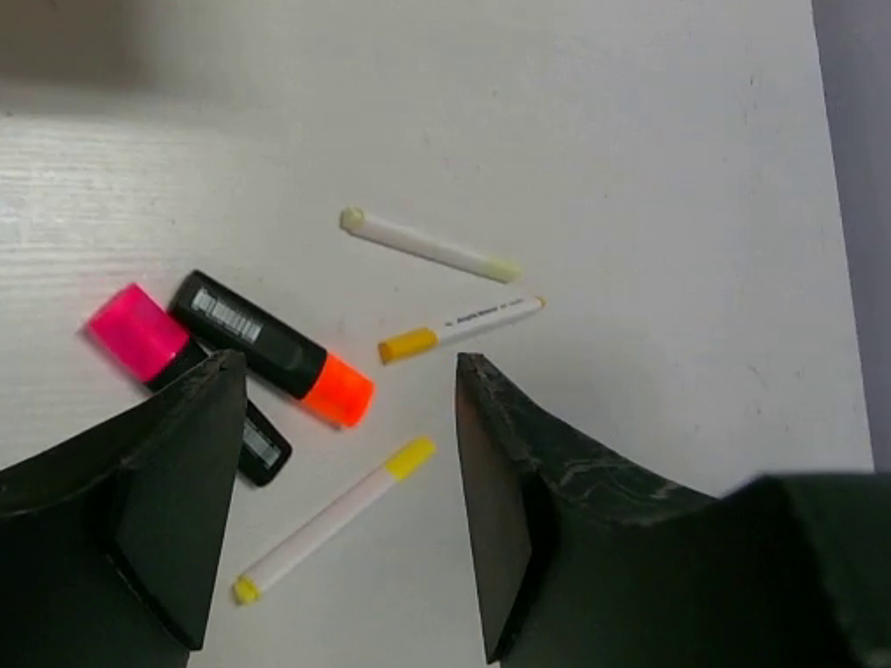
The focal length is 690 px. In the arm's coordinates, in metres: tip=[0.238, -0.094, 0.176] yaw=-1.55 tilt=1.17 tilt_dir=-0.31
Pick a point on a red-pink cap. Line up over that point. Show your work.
Red-pink cap: pixel (130, 325)
Where the gripper would land: (119, 385)
Gap right in the picture ≈ -0.002 m
Gap up in the picture ≈ 0.024 m
Picture right, in the arm's axes = (cos(yaw), sin(yaw)) = (cos(-1.55), sin(-1.55)) = (0.021, -1.000)
Picture up, in the arm's axes = (-sin(yaw), cos(yaw)) = (1.000, 0.021)
Move = gap right × picture right + gap up × picture up = -0.002 × (0.021, -1.000) + 0.024 × (1.000, 0.021) = (0.024, 0.003) m
Goal = tip + move = (0.238, -0.094) + (0.024, 0.003) = (0.262, -0.091) m
Distance to move = √(0.024² + 0.003²) = 0.024 m
Lined up to begin with (within 0.02 m)? 0.024 ≥ 0.02, so no
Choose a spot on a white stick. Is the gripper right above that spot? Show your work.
White stick: pixel (388, 234)
Where the gripper would land: (119, 385)
Gap right in the picture ≈ 0.131 m
Gap up in the picture ≈ 0.081 m
Picture right, in the arm's axes = (cos(yaw), sin(yaw)) = (cos(-1.55), sin(-1.55)) = (0.021, -1.000)
Picture up, in the arm's axes = (-sin(yaw), cos(yaw)) = (1.000, 0.021)
Move = gap right × picture right + gap up × picture up = 0.131 × (0.021, -1.000) + 0.081 × (1.000, 0.021) = (0.084, -0.129) m
Goal = tip + move = (0.238, -0.094) + (0.084, -0.129) = (0.322, -0.223) m
Distance to move = √(0.084² + (-0.129)²) = 0.154 m
Lined up (within 0.02 m)? 0.154 ≥ 0.02, so no
